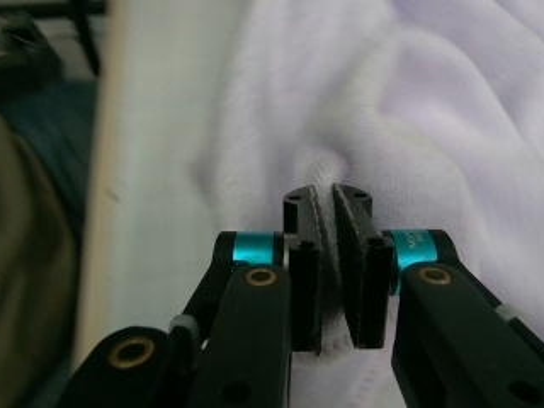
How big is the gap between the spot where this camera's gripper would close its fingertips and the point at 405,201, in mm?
34

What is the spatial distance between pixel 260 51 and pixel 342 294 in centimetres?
13.1

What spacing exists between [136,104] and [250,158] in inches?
3.42

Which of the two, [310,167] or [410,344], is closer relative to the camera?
[410,344]

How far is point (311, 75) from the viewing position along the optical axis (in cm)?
18.0

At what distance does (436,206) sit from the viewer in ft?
0.396

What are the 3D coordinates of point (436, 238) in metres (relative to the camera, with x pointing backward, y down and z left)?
(-0.082, 0.008, -0.037)

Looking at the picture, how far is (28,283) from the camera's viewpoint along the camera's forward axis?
0.238 meters

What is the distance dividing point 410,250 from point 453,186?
57 millimetres

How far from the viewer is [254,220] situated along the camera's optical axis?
145 mm

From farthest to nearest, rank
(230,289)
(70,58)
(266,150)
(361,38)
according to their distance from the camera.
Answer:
(70,58), (361,38), (266,150), (230,289)

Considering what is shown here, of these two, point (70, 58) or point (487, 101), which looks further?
point (70, 58)

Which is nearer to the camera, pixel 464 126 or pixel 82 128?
pixel 464 126

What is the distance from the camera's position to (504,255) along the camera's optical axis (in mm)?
149

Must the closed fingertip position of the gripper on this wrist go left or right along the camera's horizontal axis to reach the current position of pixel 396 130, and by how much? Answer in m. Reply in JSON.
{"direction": "right", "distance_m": 0.035}

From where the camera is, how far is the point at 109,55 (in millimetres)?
227

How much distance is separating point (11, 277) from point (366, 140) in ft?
0.746

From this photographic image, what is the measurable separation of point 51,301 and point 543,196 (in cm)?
28.9

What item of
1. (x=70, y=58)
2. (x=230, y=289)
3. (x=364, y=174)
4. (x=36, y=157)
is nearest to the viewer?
(x=230, y=289)

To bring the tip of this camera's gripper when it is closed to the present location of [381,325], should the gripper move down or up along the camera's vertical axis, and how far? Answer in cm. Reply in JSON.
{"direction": "down", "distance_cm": 2.1}

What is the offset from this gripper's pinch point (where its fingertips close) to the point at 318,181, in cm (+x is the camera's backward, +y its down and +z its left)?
(-1.7, -1.4, -0.3)

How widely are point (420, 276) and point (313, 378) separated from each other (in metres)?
0.055

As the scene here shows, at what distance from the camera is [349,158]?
0.133 metres

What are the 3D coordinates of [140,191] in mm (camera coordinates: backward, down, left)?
(-178, -6, 62)

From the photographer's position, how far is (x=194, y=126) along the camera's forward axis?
197mm

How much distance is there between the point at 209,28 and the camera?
0.239 m

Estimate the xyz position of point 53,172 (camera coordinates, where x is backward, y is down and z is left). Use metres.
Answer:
(-0.298, -0.025, 0.173)
